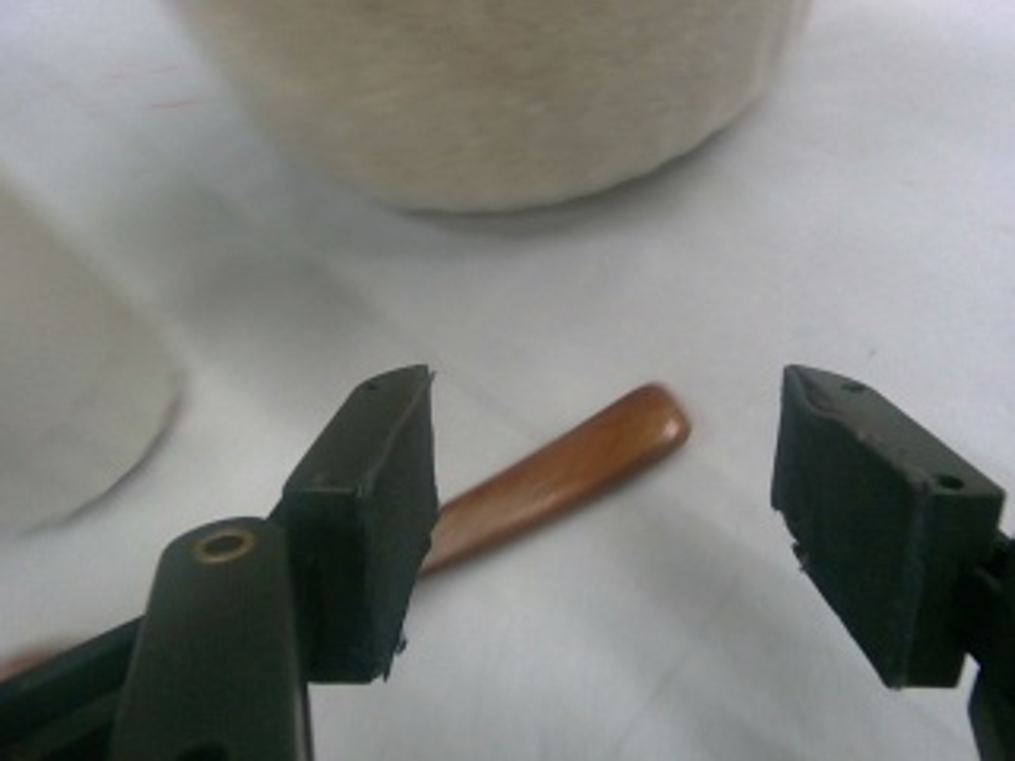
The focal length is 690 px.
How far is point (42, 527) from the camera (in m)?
0.161
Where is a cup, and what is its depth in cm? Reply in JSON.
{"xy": [1, 394], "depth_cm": 12.9}
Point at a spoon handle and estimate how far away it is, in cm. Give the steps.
Position in the image: (572, 461)
Edge pixels: (532, 454), (566, 511)
Span in pixels = √((566 − 532)² + (511 − 454)²) = 66 px
Real span ≈ 1.4 cm
Distance = focal length × real span / span in pixels = 690 × 1.4 / 66 = 14.6 cm
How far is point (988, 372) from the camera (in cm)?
14.5
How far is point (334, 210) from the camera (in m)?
0.203
